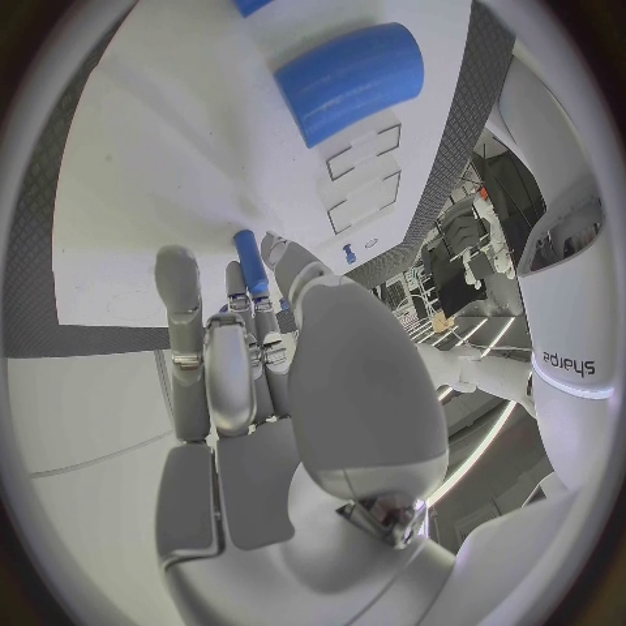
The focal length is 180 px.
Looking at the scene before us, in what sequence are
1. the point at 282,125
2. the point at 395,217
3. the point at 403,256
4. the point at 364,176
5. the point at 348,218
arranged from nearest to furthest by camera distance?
1. the point at 282,125
2. the point at 364,176
3. the point at 348,218
4. the point at 395,217
5. the point at 403,256

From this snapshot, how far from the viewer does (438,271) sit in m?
1.925

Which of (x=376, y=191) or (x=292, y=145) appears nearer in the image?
(x=292, y=145)

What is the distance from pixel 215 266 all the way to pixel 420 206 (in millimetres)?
290

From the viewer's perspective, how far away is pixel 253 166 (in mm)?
91

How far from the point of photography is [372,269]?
41.8cm

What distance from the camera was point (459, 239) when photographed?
46.45 inches

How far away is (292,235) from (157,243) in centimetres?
12.2

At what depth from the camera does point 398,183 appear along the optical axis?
12.7 cm

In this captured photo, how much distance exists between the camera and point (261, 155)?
0.288 ft

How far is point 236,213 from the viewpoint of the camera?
11.7 centimetres

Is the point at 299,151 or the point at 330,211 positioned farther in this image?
the point at 330,211

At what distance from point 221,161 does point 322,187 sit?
0.079 meters

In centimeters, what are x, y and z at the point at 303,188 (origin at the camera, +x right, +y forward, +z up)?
(-0.3, 12.3, 7.6)

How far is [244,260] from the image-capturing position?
0.409 ft

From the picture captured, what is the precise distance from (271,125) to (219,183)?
0.138ft

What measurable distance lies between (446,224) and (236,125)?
185.7 centimetres

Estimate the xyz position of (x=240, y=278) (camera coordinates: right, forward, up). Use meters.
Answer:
(-0.051, 0.127, 0.020)

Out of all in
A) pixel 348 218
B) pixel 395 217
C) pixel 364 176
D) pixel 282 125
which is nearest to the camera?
pixel 282 125

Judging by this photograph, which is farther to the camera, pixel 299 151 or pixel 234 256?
pixel 234 256

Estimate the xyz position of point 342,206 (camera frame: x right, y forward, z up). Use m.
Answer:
(0.029, 0.135, 0.070)

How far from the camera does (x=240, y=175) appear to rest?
9.3cm

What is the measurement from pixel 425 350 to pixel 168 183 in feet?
1.751
